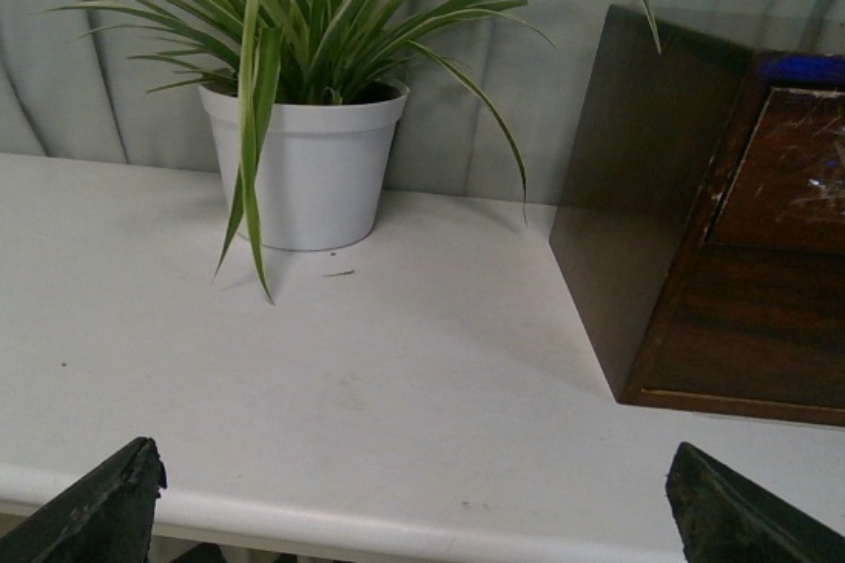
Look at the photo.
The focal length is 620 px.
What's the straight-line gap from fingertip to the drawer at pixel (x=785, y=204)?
It measures 31.3 cm.
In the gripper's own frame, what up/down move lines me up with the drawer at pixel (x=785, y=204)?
You'd move 2.5 cm down.
